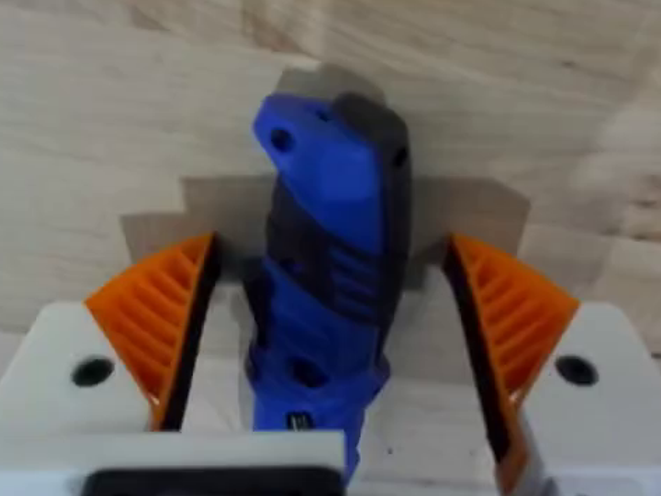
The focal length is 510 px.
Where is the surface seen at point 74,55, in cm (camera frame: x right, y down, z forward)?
(-8.3, -6.3, 16.3)

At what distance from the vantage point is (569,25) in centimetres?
16.2

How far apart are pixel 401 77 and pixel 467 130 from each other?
31 millimetres

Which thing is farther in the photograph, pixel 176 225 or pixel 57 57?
pixel 176 225

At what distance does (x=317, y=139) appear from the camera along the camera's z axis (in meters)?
0.17

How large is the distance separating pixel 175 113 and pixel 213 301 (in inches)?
3.28

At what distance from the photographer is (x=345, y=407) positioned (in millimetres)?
200

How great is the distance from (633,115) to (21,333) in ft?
0.87

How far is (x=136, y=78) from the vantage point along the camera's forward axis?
0.17 meters

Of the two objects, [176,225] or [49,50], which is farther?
[176,225]

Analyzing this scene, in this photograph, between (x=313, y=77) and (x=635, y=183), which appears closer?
(x=313, y=77)

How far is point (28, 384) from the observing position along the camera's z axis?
127mm

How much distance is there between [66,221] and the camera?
0.20 m

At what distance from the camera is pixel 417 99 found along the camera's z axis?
17.4cm

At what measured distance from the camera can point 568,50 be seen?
0.546ft

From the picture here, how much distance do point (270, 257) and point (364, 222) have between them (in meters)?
0.04

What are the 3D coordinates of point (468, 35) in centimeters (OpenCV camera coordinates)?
(4.4, -6.8, 16.3)
